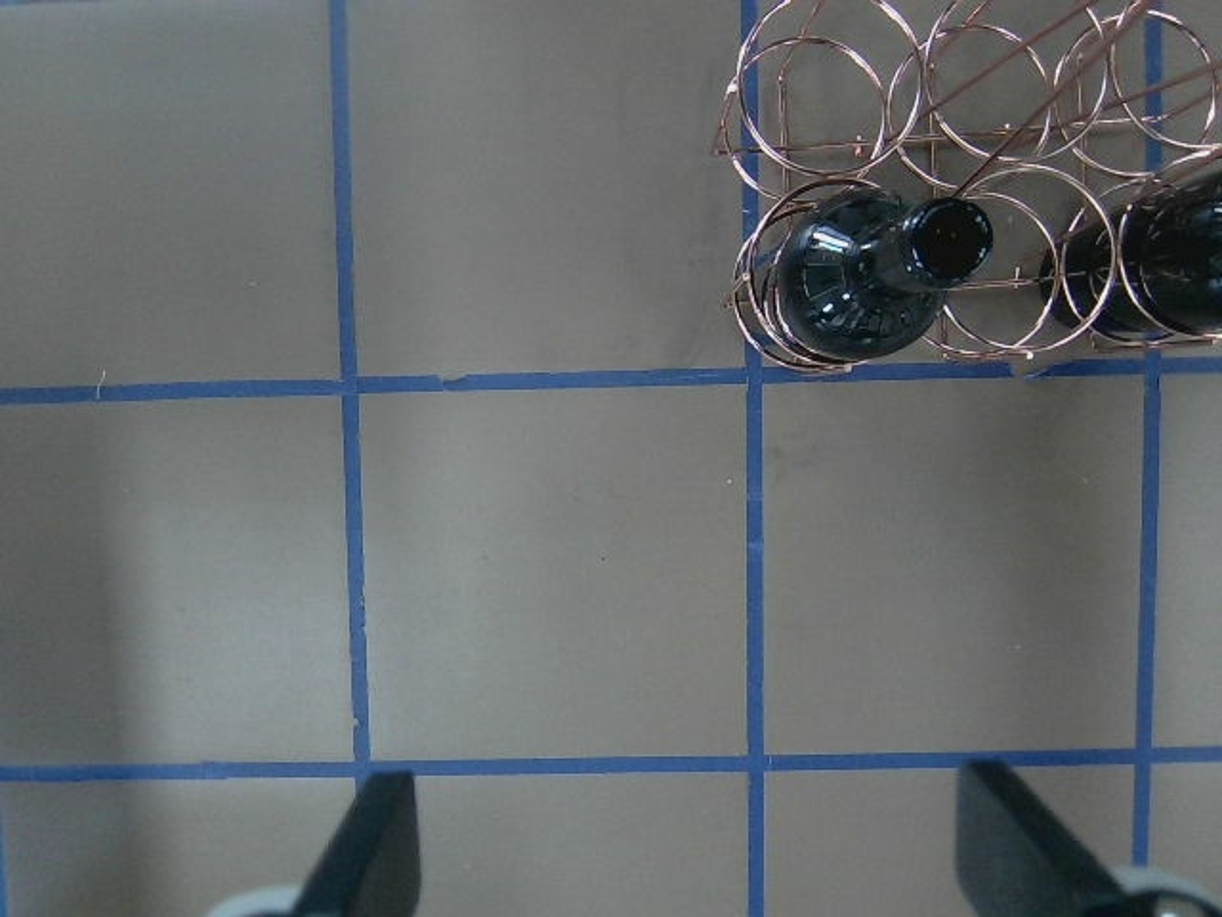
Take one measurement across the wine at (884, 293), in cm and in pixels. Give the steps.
Actual span ≈ 6.7 cm
Edges: (884, 191), (884, 354)
Span in pixels = 354 − 191 = 163 px
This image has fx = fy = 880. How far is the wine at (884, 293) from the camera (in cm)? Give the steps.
Distance from the camera = focal length × actual span ÷ span in pixels = 880 × 6.7 ÷ 163 = 36.2 cm
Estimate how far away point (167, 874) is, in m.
0.558
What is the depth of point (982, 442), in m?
0.530
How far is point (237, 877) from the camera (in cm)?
55.7
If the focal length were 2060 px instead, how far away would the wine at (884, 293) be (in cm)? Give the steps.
Distance from the camera = focal length × actual span ÷ span in pixels = 2060 × 6.7 ÷ 163 = 84.7 cm
